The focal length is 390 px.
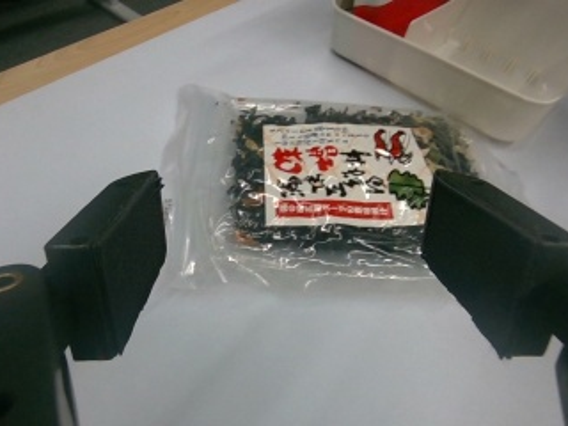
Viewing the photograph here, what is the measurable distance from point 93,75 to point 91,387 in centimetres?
27.9

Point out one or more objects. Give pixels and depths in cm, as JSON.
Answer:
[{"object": "packet", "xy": [331, 178], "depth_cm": 27.3}]

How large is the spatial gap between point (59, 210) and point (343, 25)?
0.305m

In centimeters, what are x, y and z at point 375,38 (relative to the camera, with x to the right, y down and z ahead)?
(8.5, -16.4, 36.3)

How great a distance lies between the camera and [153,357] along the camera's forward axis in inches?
8.21

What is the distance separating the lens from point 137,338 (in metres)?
0.214

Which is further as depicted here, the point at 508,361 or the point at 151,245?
the point at 508,361

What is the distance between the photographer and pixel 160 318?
0.222 meters

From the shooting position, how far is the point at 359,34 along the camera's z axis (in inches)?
14.71

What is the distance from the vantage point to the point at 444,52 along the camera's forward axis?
43.4cm

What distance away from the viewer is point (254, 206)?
257 millimetres

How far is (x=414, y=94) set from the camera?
379mm

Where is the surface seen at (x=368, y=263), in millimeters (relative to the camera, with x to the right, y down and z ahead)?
(53, 32, 246)

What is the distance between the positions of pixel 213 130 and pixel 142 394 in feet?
0.644

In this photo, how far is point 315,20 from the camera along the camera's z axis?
1.511ft

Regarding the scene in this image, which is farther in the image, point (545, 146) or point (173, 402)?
point (545, 146)

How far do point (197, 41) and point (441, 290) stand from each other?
337 millimetres
